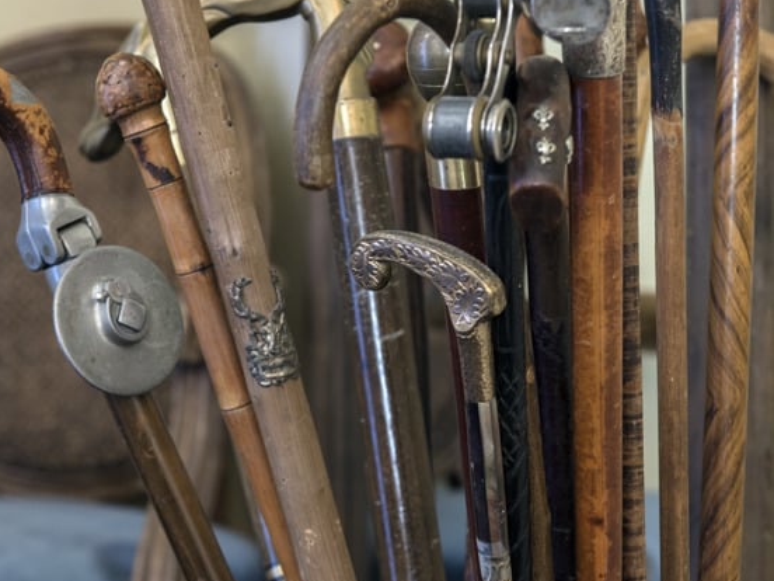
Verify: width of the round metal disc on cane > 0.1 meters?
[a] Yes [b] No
[b] No
